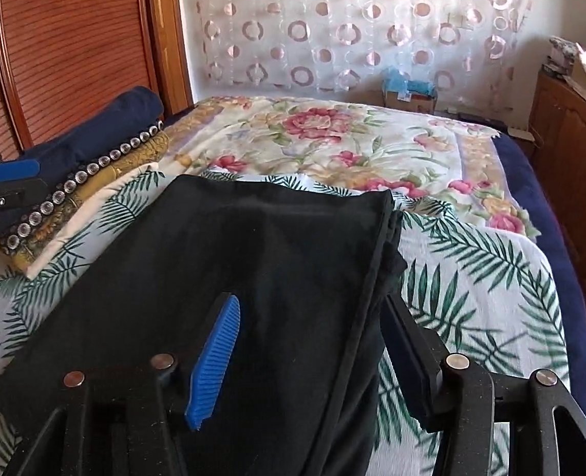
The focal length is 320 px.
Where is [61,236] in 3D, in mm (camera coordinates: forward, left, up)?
(277, 249, -3)

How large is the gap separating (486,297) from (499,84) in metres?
1.868

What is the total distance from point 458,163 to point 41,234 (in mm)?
1001

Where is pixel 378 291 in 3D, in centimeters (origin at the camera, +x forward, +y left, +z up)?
(20.2, -5.5, -3.5)

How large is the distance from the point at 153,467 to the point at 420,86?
1.913 metres

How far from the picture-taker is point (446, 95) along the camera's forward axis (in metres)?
1.594

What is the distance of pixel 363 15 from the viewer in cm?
147.3

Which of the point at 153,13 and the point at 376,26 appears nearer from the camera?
the point at 153,13

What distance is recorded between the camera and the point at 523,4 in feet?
3.449

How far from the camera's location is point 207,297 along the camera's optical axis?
0.216 metres

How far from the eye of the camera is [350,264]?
0.220 metres

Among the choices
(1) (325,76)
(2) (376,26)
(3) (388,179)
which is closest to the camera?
(3) (388,179)

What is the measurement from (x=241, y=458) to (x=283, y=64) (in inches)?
82.05

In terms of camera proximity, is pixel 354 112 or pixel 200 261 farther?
pixel 354 112

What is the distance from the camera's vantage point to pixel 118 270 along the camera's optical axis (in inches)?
9.43

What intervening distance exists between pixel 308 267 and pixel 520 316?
0.162 meters

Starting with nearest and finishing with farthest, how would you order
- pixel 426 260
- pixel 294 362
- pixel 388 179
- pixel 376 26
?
pixel 294 362 → pixel 426 260 → pixel 388 179 → pixel 376 26

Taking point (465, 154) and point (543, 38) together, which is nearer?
point (465, 154)

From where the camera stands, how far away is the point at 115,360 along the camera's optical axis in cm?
17.9

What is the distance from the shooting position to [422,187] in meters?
0.765

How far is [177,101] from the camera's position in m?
2.047

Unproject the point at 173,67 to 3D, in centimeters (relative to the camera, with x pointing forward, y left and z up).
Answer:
(189.3, 85.4, 118.0)

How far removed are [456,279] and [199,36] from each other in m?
2.297
